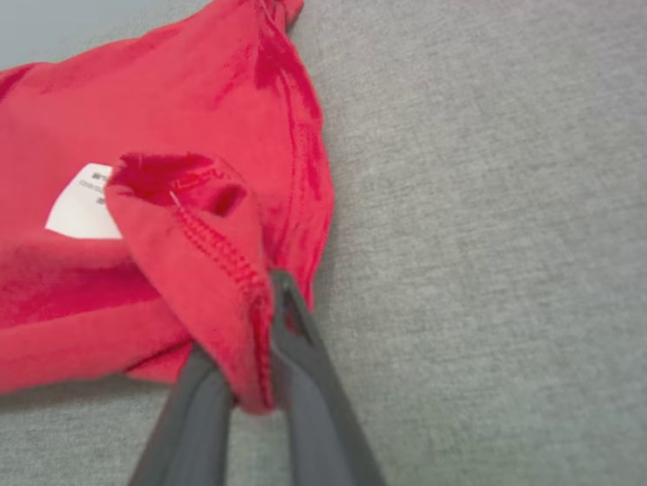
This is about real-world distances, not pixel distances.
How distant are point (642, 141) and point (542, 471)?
0.102 m

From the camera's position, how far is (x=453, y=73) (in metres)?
0.170

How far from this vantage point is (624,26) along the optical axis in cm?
16.5

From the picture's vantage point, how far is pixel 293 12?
0.221m

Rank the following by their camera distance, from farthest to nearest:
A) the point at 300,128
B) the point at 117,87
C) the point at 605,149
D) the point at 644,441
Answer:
the point at 117,87 > the point at 300,128 > the point at 605,149 > the point at 644,441

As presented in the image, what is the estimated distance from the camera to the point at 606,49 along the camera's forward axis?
0.161m

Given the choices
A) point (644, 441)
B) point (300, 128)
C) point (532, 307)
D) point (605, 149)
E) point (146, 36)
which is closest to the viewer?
point (644, 441)

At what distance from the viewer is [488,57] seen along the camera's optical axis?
0.171m

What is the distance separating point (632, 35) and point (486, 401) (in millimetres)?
142

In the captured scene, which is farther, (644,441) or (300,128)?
(300,128)

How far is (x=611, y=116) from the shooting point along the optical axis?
5.70 inches

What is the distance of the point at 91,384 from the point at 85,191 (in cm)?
6.5

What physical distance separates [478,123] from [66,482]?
177mm

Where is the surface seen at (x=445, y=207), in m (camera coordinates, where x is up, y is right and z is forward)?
(0.011, 0.037, 0.139)

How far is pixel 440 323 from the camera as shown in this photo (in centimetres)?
11.9

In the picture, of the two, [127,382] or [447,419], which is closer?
[447,419]

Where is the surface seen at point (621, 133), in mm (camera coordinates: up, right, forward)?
(33, 90, 140)

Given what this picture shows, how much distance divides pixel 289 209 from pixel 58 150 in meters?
0.142

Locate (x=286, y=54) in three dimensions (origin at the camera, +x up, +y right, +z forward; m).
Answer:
(0.079, -0.016, 0.180)

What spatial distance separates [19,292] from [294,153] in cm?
10.9

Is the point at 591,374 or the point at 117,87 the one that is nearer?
the point at 591,374

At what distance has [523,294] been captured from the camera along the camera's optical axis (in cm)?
11.9

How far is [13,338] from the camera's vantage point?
128mm
